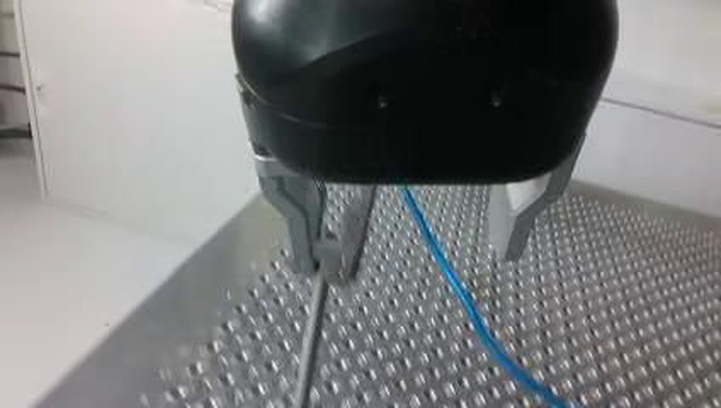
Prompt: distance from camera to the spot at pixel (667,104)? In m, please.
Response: Somewhere near 1.088 m.

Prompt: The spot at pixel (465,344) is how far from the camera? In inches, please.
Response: The depth is 15.1 in.

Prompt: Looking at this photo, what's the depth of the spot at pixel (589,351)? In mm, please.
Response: Approximately 400 mm.

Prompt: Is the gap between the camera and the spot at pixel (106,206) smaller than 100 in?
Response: Yes.

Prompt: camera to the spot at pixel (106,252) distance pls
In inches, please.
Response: Depth: 58.0 in.

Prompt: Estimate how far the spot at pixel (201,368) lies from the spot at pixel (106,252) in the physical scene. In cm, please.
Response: Looks like 132.0 cm.

